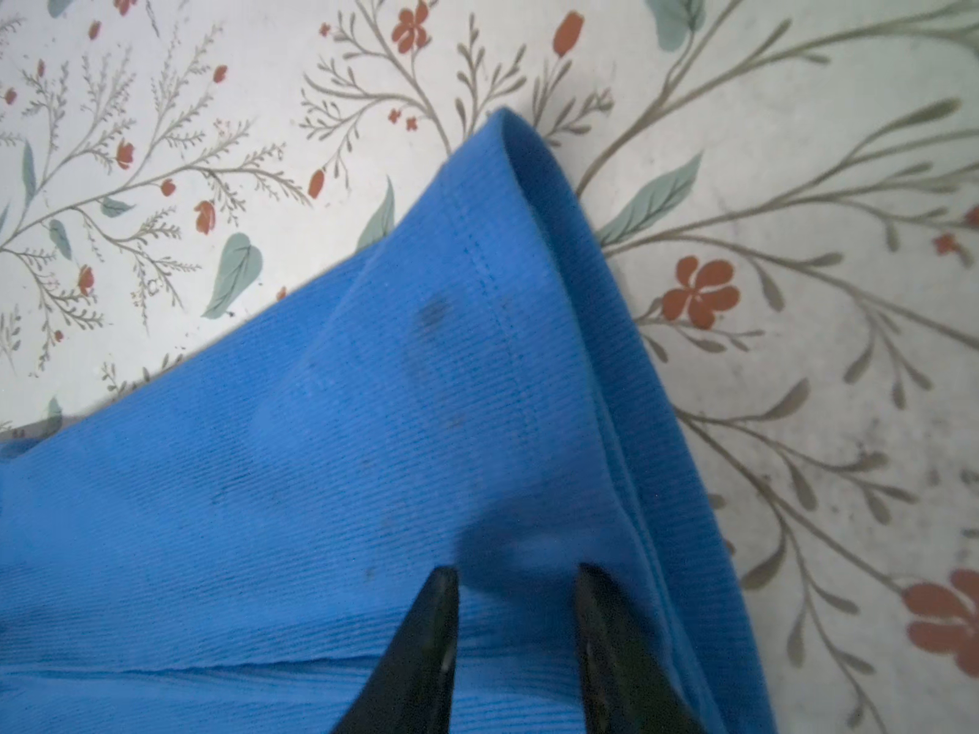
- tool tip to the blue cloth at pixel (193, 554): 117 millimetres
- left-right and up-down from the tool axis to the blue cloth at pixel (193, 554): left 107 millimetres, down 30 millimetres
